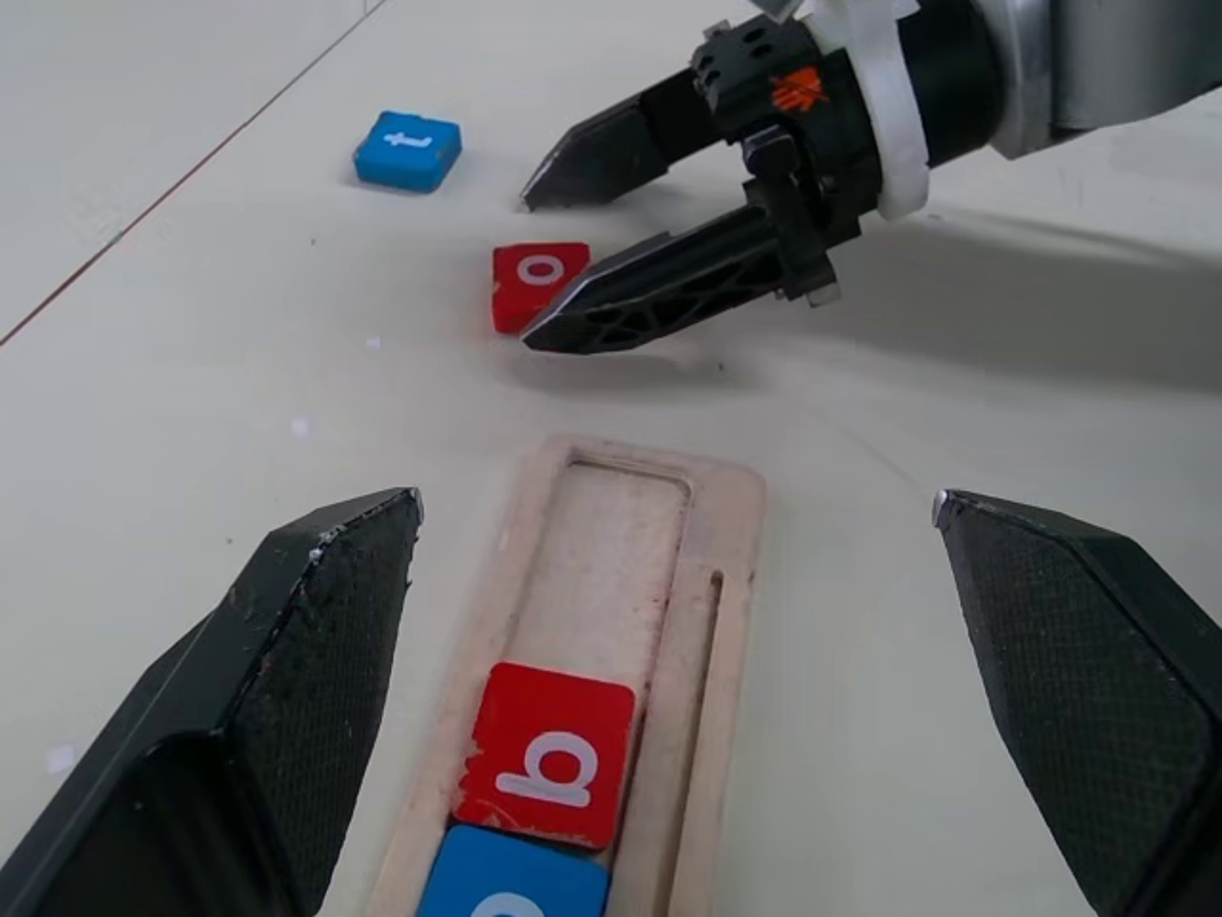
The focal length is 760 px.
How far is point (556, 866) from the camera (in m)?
0.136
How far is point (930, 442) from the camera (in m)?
0.208
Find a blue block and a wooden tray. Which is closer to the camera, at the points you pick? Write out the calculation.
Blue block: at (485, 874), depth ≈ 13.5 cm
Wooden tray: at (621, 572), depth ≈ 18.1 cm
Depths: 13.5 < 18.1
Closer to the camera: blue block
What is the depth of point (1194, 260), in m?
0.261
